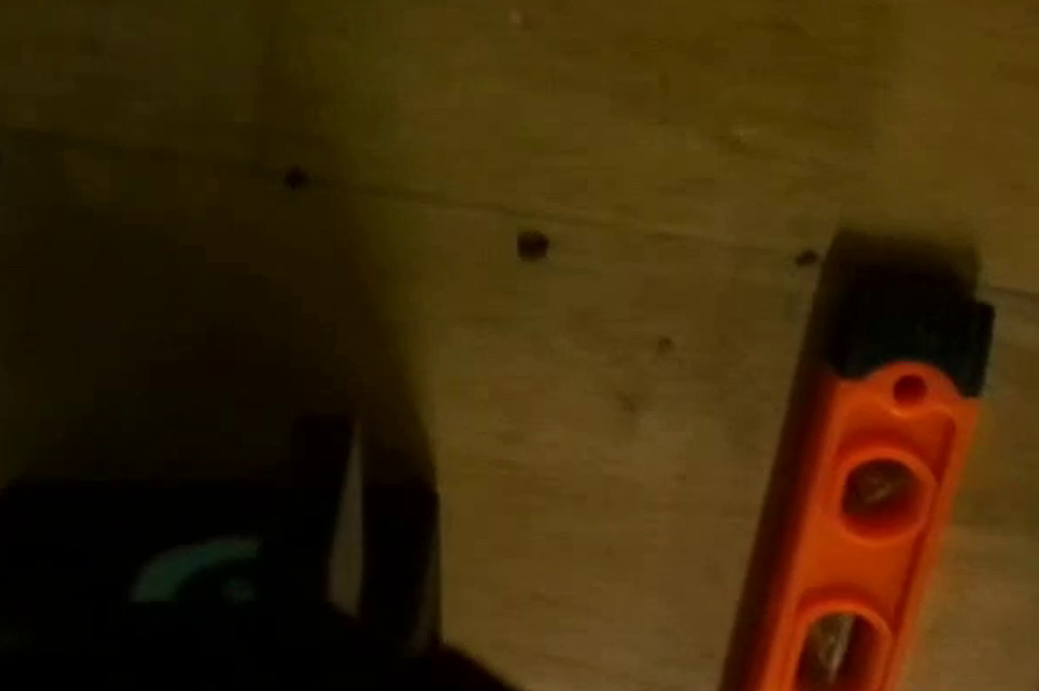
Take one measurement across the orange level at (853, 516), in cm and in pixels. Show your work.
Actual size ≈ 4.4 cm
Edges: (790, 500), (938, 538)
Apparent size = √((938 - 790)² + (538 - 500)²) = 153 px
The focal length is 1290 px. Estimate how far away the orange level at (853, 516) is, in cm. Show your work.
Depth = focal length × actual size / apparent size = 1290 × 4.4 / 153 = 37.1 cm
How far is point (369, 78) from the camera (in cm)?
36.1
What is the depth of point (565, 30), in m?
0.35
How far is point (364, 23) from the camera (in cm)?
35.7
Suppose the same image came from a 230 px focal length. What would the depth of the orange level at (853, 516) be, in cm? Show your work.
Depth = focal length × actual size / apparent size = 230 × 4.4 / 153 = 6.6 cm
